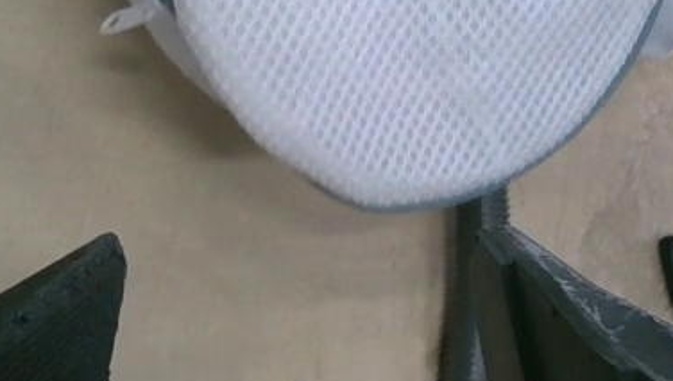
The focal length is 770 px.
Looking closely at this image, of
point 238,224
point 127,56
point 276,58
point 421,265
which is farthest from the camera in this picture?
point 421,265

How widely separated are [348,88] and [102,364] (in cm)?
10.9

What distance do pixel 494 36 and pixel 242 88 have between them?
7.6cm

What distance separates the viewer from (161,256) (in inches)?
9.94

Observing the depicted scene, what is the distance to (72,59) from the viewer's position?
23.8 cm

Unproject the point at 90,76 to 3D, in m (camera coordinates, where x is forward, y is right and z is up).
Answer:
(0.242, -0.078, 0.036)

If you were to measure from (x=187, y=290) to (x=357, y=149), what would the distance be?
7.7cm

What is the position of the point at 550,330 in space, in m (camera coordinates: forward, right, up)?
(0.114, 0.031, -0.020)

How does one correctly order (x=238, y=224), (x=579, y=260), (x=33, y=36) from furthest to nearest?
(x=579, y=260) > (x=238, y=224) > (x=33, y=36)

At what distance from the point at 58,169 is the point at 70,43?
0.04m

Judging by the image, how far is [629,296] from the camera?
1.495ft

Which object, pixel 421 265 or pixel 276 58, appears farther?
pixel 421 265

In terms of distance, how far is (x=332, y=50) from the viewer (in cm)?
21.2

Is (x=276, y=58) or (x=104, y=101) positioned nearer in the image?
(x=276, y=58)

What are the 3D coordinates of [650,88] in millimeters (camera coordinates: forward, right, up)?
(518, 215, 70)

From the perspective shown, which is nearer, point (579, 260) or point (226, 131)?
point (226, 131)

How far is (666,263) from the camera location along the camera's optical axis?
1.604 feet

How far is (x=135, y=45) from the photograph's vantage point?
0.832ft

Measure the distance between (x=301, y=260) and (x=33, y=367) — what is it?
186 mm

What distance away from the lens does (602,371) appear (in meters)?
0.09

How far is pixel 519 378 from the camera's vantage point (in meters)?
0.13

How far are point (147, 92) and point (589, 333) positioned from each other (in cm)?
19.1

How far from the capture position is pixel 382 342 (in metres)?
0.32
